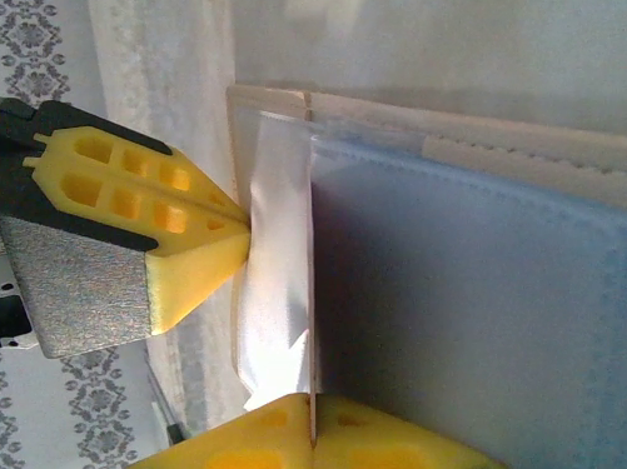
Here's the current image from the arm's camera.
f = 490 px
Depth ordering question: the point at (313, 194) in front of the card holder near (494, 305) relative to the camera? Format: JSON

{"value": false}

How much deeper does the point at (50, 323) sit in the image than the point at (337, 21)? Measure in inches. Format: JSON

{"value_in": 1.5}

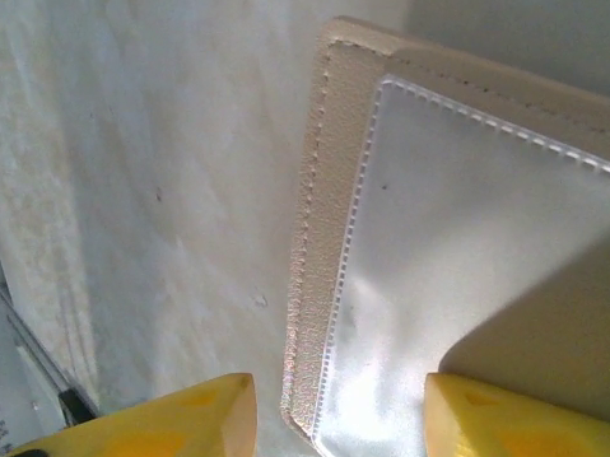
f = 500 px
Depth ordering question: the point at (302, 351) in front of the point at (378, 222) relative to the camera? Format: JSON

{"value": false}

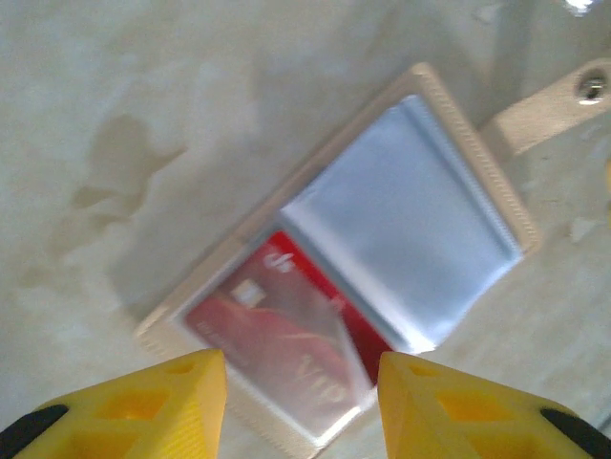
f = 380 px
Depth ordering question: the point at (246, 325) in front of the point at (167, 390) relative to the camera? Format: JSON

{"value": false}

